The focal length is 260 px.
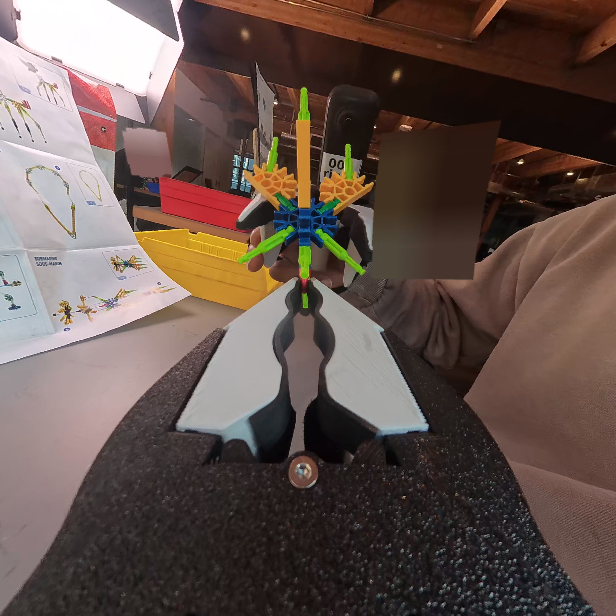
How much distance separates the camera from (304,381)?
0.368 metres

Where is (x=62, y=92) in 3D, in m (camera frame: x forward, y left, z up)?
(0.417, 0.397, 0.347)

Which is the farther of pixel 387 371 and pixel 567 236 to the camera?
pixel 567 236

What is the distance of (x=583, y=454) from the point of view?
0.591 feet

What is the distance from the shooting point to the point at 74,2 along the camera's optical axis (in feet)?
1.347

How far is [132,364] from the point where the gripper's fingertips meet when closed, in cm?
28.6

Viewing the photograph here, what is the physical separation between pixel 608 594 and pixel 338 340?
214 mm

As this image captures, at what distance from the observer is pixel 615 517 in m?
0.149

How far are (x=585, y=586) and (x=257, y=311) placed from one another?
24.0cm

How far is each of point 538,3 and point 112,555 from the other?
15.701ft

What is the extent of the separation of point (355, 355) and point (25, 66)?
2.058ft

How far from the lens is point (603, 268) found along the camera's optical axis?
0.780ft

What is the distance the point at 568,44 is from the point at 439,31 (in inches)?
56.88

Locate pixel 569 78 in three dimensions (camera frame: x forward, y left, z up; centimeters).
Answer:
(303.5, -306.8, 269.2)

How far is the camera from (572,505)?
0.165 m

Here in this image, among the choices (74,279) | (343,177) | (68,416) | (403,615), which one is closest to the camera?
(403,615)

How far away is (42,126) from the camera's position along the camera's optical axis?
0.381 metres

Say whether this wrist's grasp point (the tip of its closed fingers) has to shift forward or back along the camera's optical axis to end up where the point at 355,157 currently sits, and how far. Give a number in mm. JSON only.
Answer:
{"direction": "forward", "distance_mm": 94}

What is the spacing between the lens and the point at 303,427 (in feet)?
0.948

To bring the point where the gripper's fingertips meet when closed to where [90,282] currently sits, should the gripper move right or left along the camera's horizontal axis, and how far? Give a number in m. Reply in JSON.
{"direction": "left", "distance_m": 0.331}

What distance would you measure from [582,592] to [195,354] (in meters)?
0.248

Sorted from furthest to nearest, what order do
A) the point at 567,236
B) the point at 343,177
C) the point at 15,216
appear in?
the point at 15,216
the point at 567,236
the point at 343,177

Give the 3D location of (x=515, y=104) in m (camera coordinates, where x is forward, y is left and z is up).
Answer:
(3.236, -2.601, 2.549)

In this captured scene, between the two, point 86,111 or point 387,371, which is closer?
point 387,371

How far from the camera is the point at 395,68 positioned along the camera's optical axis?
331.7 centimetres

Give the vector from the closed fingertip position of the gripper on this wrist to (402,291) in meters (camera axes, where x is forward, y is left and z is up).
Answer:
(0.223, -0.137, 0.010)

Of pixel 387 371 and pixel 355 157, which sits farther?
pixel 355 157
